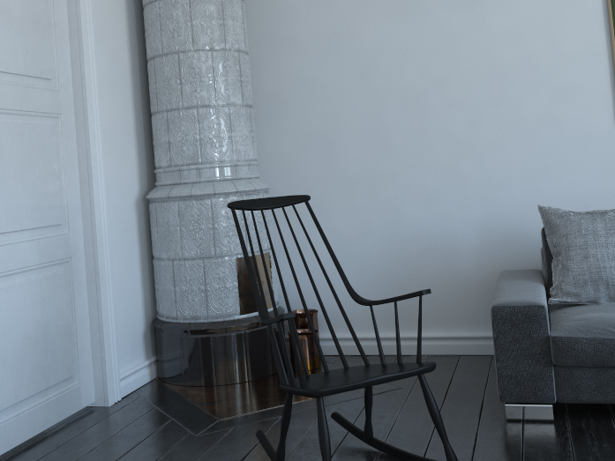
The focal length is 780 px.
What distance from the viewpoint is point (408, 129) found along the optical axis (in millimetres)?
4526

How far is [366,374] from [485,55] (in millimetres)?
2306

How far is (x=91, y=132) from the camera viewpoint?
3.90 m

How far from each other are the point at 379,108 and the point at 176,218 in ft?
4.45

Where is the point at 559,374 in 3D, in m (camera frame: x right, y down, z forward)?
(1.02, 0.57, 3.31)

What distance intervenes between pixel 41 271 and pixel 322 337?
5.95ft

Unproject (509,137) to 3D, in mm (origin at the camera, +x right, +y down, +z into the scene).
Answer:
(1123, -525, 4379)

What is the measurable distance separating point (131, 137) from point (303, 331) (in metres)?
1.49

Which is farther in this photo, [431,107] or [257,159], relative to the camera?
[257,159]

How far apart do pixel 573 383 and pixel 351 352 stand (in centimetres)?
164

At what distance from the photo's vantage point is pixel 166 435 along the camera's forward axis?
11.4 ft

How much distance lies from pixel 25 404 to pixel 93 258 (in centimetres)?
80

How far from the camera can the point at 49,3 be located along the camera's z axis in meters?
3.73

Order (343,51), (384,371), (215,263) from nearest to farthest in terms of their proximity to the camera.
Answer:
(384,371), (215,263), (343,51)

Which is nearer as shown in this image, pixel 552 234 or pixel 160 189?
pixel 552 234

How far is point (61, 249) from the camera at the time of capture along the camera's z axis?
376 cm

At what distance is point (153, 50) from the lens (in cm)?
429

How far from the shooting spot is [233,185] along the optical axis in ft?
13.9

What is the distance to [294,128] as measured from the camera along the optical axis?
4.71 meters

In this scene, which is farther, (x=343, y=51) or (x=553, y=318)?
(x=343, y=51)

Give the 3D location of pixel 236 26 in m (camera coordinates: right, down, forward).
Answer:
(-0.40, -1.16, 4.32)

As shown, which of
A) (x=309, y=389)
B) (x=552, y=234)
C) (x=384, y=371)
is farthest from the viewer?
(x=552, y=234)

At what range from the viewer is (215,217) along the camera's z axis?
4208 mm
